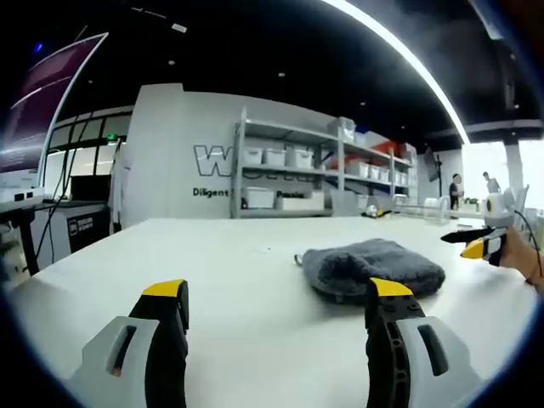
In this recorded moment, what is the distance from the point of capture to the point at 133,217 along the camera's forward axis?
1941 millimetres

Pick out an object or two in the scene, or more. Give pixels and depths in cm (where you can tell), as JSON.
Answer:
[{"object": "folded grey towel", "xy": [371, 267]}, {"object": "white table", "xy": [229, 272], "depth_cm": 28.4}]

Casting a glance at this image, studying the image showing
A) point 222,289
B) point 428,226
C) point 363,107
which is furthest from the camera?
point 363,107

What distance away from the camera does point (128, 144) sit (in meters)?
1.840

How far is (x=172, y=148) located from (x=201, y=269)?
256.2cm

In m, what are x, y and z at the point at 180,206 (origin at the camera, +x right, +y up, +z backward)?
(-1.365, -0.054, -2.341)

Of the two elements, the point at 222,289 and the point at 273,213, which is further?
the point at 273,213

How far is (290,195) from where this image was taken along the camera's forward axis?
3008 millimetres

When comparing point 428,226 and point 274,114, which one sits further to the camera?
point 274,114

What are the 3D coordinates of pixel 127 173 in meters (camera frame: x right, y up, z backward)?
(-2.015, 0.400, -1.828)

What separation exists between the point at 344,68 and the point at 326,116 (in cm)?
149.6

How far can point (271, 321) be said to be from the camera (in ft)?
0.518

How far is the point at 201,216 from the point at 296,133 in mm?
1824

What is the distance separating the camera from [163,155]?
2157 mm

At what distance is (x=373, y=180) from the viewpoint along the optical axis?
2.966 meters

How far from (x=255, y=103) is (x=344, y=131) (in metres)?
1.591

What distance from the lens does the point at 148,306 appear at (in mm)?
69

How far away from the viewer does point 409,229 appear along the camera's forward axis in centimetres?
66.2
